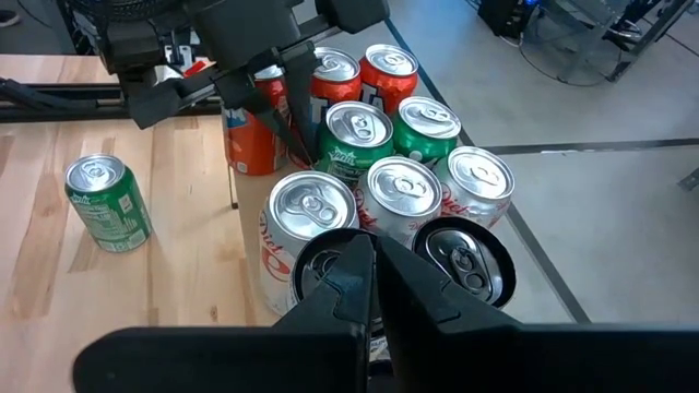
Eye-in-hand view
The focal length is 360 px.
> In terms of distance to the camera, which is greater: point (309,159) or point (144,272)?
point (144,272)
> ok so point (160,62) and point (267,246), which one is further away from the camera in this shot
point (160,62)
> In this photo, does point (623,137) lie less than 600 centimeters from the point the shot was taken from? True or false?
true
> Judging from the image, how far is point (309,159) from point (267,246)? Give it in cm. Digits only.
9
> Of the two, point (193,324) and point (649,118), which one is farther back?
point (649,118)
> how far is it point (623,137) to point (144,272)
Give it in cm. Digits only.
299
